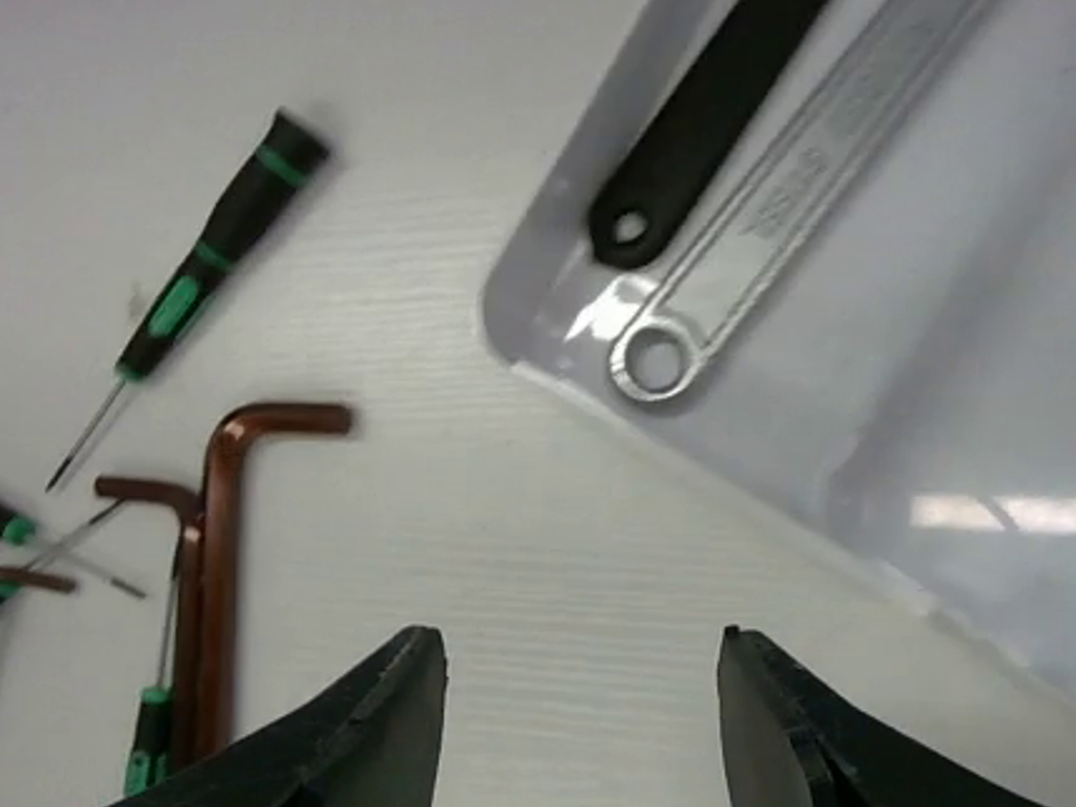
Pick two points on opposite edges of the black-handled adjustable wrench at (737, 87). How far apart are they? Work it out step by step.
Physical size ≈ 2.2 cm
Edge pixels: (695, 59), (761, 104)
Size in pixels = √((761 - 695)² + (104 - 59)²) = 80 px
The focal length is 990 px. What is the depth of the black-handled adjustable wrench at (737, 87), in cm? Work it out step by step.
Depth = focal length · physical size / size in pixels = 990 · 2.2 / 80 = 27.2 cm
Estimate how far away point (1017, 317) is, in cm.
25.3
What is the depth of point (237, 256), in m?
0.302
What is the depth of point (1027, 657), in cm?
25.3
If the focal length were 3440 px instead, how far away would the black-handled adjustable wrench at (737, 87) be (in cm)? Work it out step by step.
Depth = focal length · physical size / size in pixels = 3440 · 2.2 / 80 = 94.6 cm
